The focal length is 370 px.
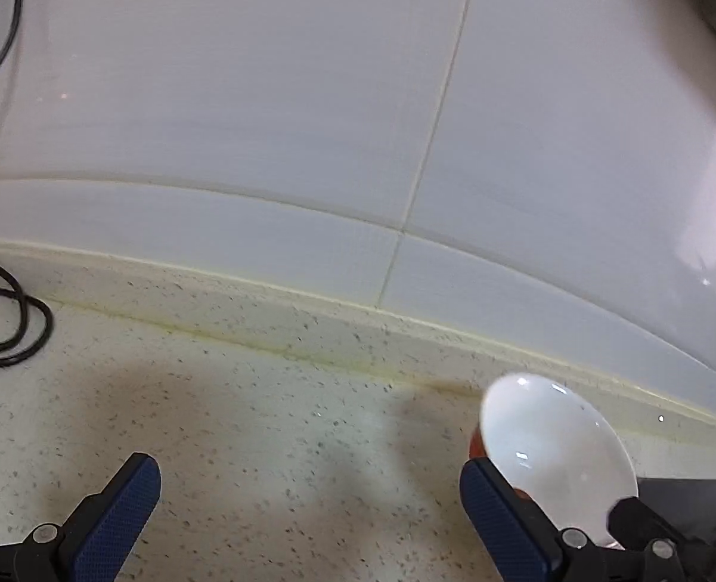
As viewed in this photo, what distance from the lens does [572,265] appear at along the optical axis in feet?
0.664

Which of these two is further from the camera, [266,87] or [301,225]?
[301,225]

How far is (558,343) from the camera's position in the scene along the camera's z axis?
0.228m

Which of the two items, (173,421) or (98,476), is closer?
(98,476)

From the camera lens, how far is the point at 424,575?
123 mm

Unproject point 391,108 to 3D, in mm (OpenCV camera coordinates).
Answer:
(19, -92, 170)

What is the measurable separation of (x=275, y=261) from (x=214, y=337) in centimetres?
6.1

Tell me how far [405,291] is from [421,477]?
105 mm

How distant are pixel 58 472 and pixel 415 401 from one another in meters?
0.200

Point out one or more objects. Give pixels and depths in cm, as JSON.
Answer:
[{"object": "white tiled wall", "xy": [255, 119], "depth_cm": 17.3}]

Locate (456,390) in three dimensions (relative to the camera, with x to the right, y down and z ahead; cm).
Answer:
(6.6, 6.2, 22.9)

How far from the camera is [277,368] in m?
0.209

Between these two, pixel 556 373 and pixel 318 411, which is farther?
pixel 556 373

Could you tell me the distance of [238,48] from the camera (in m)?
0.153

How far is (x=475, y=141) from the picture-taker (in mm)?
175

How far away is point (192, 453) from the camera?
0.146 metres

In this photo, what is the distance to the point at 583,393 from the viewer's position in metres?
0.230

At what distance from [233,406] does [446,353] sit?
12.9 centimetres
